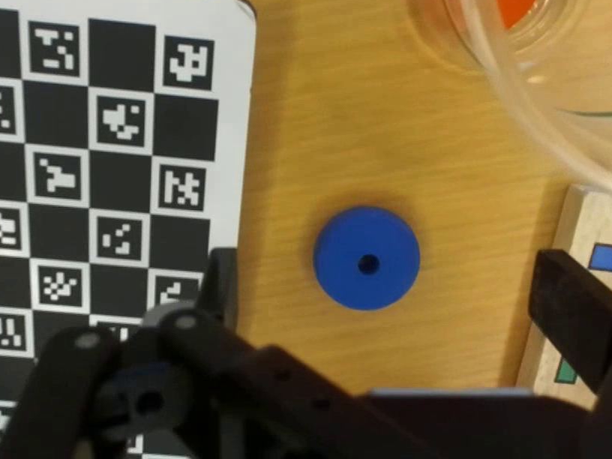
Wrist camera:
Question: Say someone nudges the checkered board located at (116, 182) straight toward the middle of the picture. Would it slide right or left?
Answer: right

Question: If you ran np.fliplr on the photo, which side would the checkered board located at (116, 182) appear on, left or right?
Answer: right

